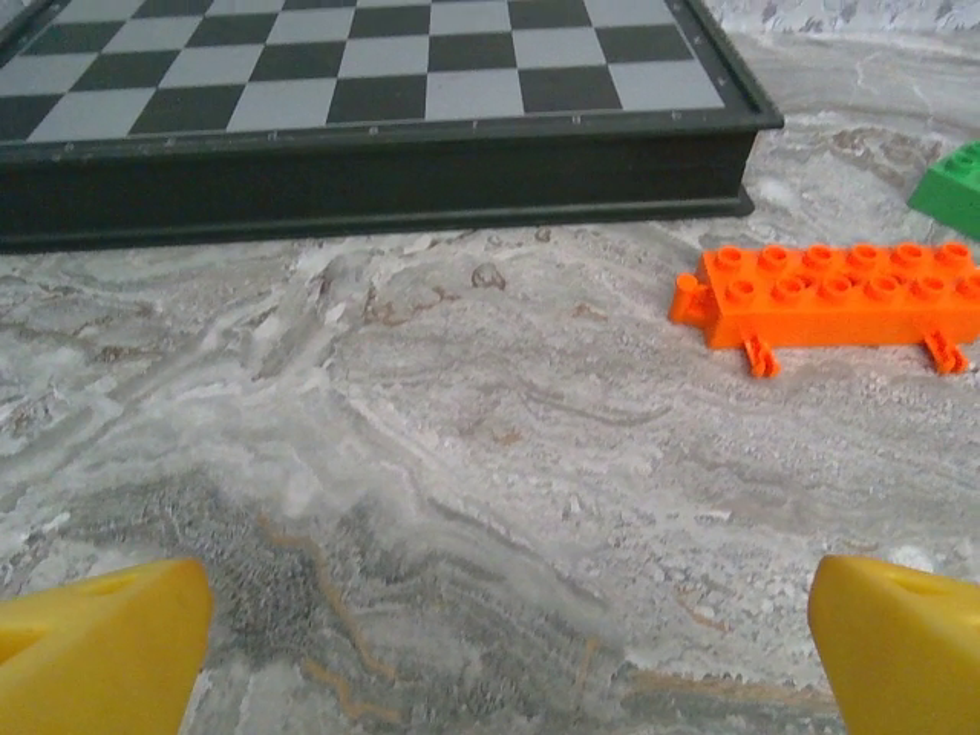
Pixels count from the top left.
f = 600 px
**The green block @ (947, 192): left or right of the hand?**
right

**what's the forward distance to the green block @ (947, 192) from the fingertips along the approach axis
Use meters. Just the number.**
0.190

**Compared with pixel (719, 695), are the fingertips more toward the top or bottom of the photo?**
top

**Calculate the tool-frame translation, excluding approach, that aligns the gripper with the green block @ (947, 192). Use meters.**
0.185 to the right, 0.031 up

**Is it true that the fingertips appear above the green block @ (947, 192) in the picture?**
no

